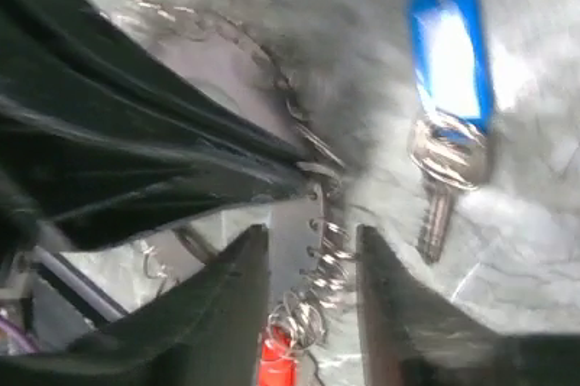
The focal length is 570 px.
Prompt: Leaving out the nearer of the blue tag at (443, 10) and the red key at (276, 366) to the camera, is the red key at (276, 366) the one left?
Response: yes

Prompt: Moving a pointer rightward across the image, is the blue-tagged key at (450, 149) reached after the red key at (276, 366)?
Response: yes

Prompt: If the image were mirrored left-to-right, which side would the red key at (276, 366) be on relative to the blue tag at (443, 10), left or right?
Response: right

Prompt: If a robot cleared objects in order of distance from the camera, farthest first, would the blue-tagged key at (450, 149) be cleared before the red key at (276, 366)?
Response: no

Prompt: A scan reads the image's pixels row by row starting from the top. Which does it reach first, the blue-tagged key at (450, 149) or the red key at (276, 366)?
Response: the blue-tagged key

